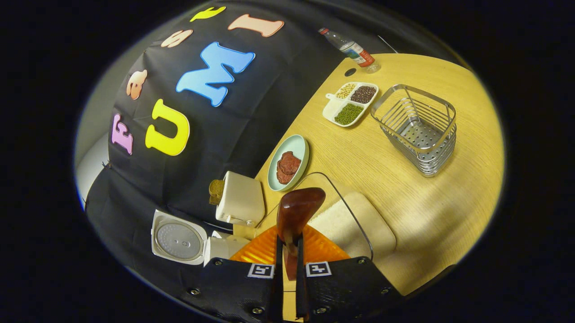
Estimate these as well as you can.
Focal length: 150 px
1. Seen from the camera, which is farther off, point x=277, y=133 or the counter at x=404, y=188?
point x=277, y=133
2. How far back from the lens is the open rice cooker at x=197, y=242? In centimeters, please.
41.6 centimeters
3. Which is more close to camera, the toaster at x=240, y=200 or the divided dish at x=350, y=103?
the divided dish
4. is the wooden spoon at x=296, y=215 further away than 15 centimeters from cam
no
5. In this picture, how far from the camera is point x=321, y=59? In centimeters, please.
54.9 centimeters
6. What's the camera's distance to point x=363, y=120? In centimeters, please.
29.8 centimeters
7. Give me the depth of point x=257, y=147. In centimeters, please.
78.3 centimeters
